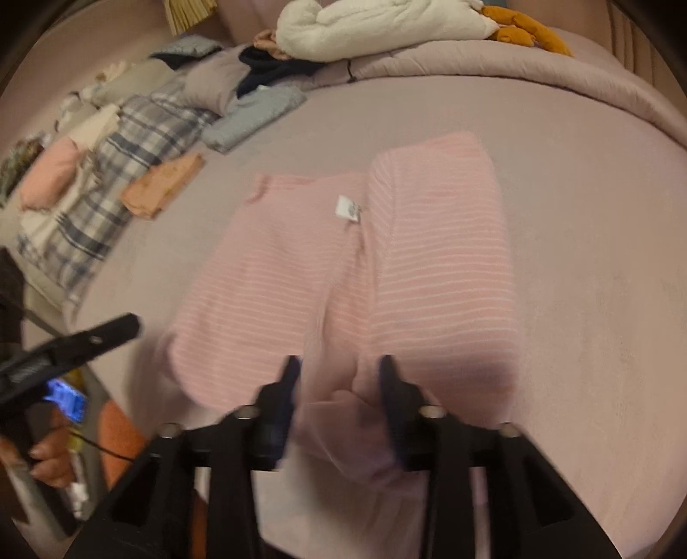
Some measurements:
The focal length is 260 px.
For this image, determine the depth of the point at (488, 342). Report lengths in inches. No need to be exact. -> 5 inches
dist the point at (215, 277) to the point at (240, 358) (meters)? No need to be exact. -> 0.08 meters
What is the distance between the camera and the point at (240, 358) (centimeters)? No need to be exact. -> 18 centimeters
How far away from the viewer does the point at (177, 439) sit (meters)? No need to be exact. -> 0.06 meters
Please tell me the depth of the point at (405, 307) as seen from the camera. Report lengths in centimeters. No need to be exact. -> 14 centimeters
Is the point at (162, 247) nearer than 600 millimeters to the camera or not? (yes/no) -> Yes
